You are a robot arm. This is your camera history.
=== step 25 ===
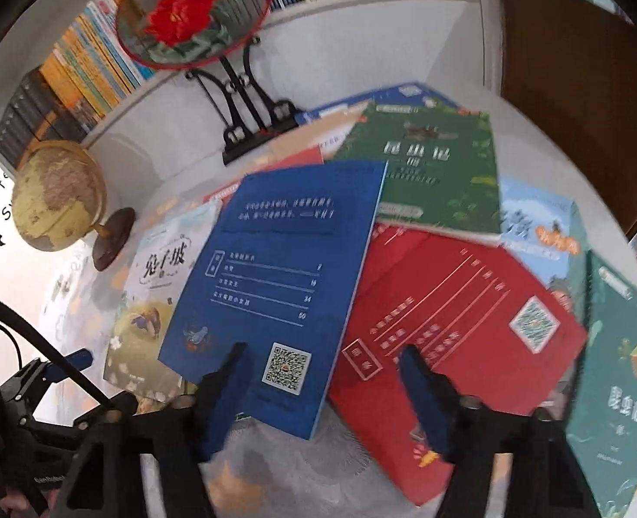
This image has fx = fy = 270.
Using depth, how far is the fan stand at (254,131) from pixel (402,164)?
0.235 m
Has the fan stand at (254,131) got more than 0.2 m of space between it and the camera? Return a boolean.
True
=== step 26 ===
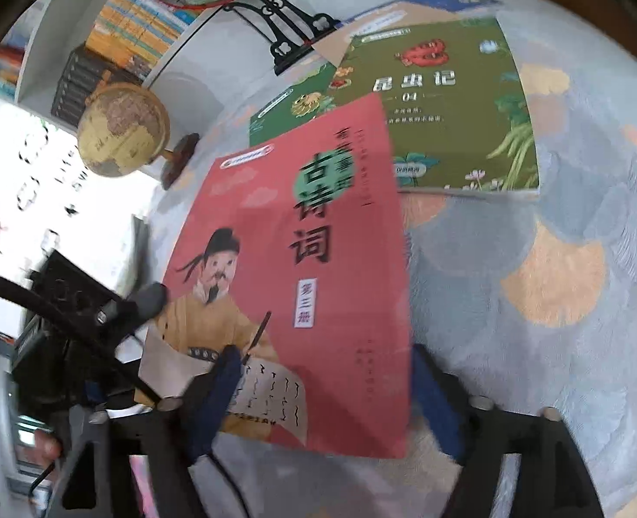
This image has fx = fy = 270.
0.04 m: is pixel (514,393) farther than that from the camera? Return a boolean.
True
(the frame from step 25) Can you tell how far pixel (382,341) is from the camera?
0.165 m
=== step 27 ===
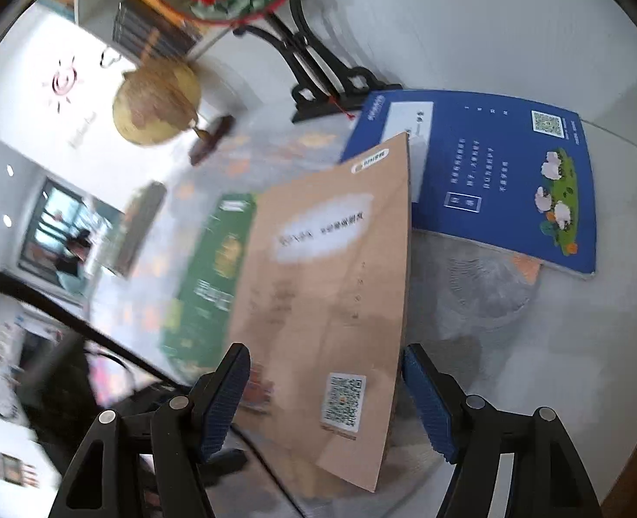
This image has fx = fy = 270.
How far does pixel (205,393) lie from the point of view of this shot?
0.075 m
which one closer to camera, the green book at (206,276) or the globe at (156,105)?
The green book
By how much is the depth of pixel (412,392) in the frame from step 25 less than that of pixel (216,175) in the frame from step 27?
0.312 m
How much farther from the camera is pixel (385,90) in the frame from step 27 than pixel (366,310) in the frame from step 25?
0.075 m
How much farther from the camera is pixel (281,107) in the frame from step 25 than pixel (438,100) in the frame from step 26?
0.201 m
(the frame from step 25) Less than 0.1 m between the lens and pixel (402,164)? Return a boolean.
False
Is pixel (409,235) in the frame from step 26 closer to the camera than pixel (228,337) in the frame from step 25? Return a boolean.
True
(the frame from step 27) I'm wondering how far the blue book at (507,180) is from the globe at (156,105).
0.508 m
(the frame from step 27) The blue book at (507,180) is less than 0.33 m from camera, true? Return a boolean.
True
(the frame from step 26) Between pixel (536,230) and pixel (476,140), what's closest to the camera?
Pixel (536,230)
